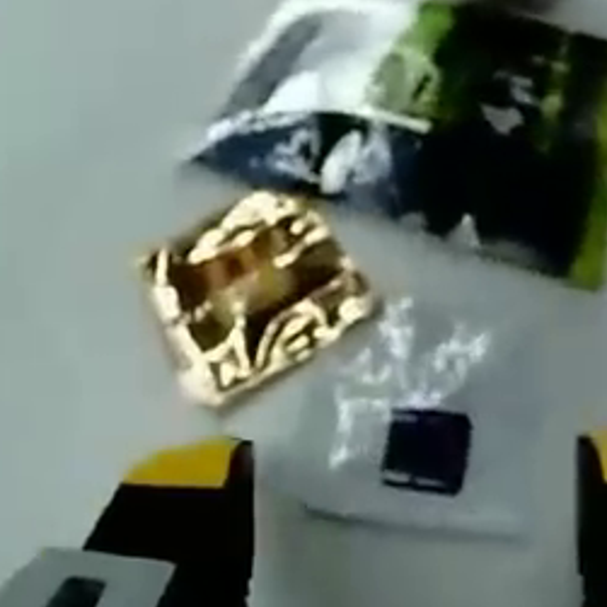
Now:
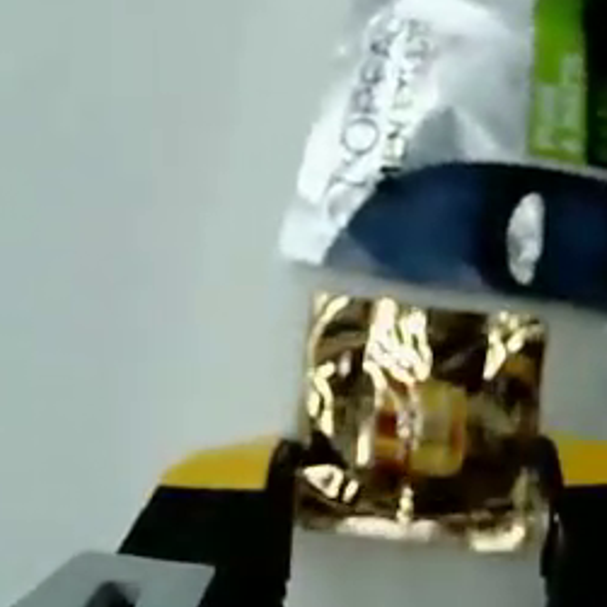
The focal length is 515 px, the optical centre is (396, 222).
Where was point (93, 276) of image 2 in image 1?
[49, 167]
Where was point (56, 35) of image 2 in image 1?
[77, 16]
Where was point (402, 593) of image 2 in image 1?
[170, 428]
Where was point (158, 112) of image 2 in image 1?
[126, 69]
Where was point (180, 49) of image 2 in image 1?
[153, 32]
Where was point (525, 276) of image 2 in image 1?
[334, 191]
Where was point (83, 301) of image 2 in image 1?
[37, 181]
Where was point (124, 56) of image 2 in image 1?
[116, 34]
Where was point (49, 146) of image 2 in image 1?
[50, 85]
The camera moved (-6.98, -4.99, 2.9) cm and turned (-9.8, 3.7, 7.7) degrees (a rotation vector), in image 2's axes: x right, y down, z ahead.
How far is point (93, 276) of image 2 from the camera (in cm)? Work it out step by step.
In image 1: (49, 167)
Lens distortion: too large to triangulate
Depth ≈ 14.0 cm
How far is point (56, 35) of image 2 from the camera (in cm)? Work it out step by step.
In image 1: (77, 16)
Lens distortion: too large to triangulate
Depth ≈ 17.7 cm
